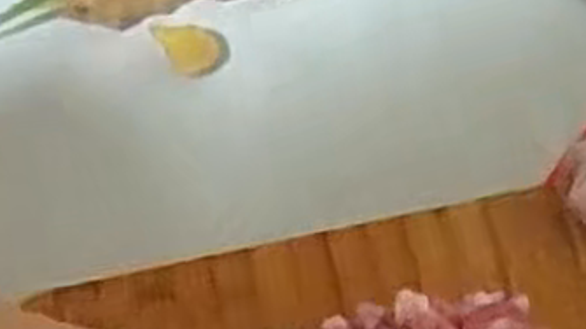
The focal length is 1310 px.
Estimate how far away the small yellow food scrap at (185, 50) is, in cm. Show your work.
Edges: (158, 44), (228, 45)
True size ≈ 3.7 cm
Size in pixels = √((228 - 158)² + (45 - 44)²) = 70 px
Depth = focal length · true size / size in pixels = 1310 · 3.7 / 70 = 69.2 cm
